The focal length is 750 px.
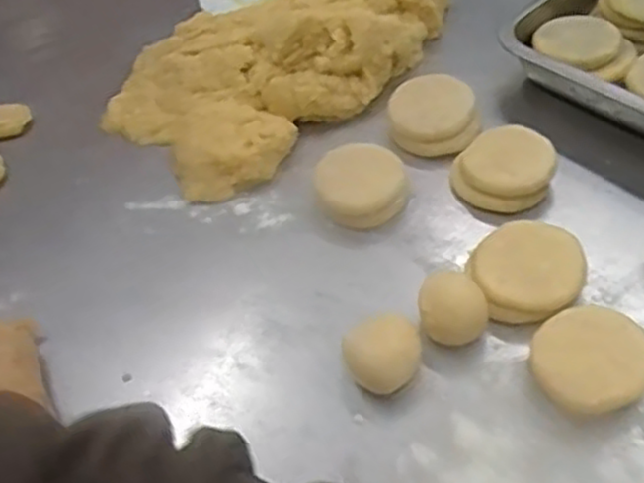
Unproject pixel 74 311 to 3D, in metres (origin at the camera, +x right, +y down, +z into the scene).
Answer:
(-0.155, 0.044, 0.488)

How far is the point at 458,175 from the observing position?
1.650 ft

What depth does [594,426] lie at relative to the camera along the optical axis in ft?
1.270

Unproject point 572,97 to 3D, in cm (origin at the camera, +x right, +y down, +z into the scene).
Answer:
(18.5, -10.7, 53.8)

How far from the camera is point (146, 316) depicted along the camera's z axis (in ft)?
1.573

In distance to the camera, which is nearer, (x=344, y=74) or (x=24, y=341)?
(x=24, y=341)

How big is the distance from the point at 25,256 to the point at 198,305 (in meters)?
0.134

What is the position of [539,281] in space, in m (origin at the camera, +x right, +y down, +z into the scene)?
(0.127, 0.023, 0.427)

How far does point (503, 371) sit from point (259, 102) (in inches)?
10.85

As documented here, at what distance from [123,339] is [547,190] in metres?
0.289

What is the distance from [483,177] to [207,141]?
0.640ft

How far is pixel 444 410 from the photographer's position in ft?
1.335

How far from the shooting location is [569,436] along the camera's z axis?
38.6cm

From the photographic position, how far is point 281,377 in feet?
1.427

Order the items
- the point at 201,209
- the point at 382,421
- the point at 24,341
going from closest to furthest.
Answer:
the point at 382,421, the point at 24,341, the point at 201,209

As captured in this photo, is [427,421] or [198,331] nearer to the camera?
[427,421]

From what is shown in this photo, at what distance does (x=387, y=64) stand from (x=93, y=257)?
25.8 centimetres

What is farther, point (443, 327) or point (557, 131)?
point (557, 131)

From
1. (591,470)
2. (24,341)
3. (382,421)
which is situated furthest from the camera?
(24,341)

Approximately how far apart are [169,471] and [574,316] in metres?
0.252

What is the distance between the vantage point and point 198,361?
450 millimetres

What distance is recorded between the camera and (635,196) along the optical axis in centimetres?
49.8

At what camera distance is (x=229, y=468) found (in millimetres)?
268
